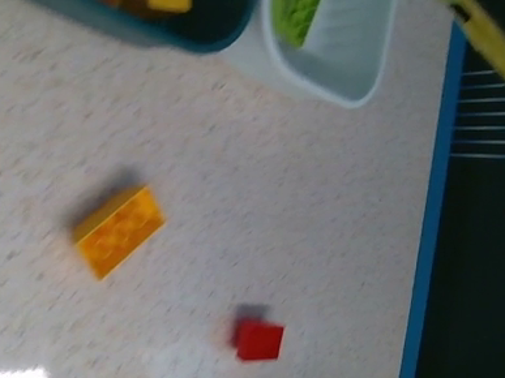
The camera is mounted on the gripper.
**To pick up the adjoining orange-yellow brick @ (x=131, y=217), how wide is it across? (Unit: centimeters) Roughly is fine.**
4 centimeters.

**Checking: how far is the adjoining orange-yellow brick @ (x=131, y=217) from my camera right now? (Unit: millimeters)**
333 millimeters.

